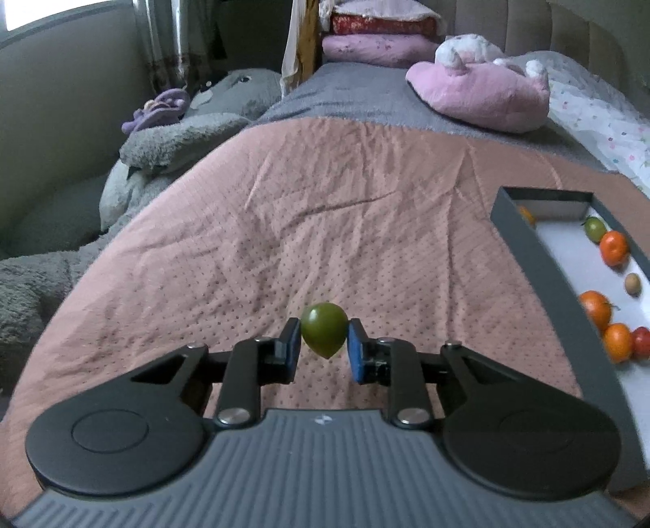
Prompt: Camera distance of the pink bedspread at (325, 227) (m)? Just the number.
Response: 0.286

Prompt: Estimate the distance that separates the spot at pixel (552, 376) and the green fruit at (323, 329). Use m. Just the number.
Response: 0.184

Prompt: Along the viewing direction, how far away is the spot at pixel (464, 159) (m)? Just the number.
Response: 0.389

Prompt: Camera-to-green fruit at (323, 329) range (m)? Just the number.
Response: 0.144

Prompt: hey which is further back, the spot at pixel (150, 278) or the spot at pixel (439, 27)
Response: spot at pixel (439, 27)

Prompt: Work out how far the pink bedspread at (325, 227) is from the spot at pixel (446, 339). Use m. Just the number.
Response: 0.149

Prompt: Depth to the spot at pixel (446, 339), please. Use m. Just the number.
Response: 0.204

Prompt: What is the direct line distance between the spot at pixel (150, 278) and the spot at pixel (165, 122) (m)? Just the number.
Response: 0.788

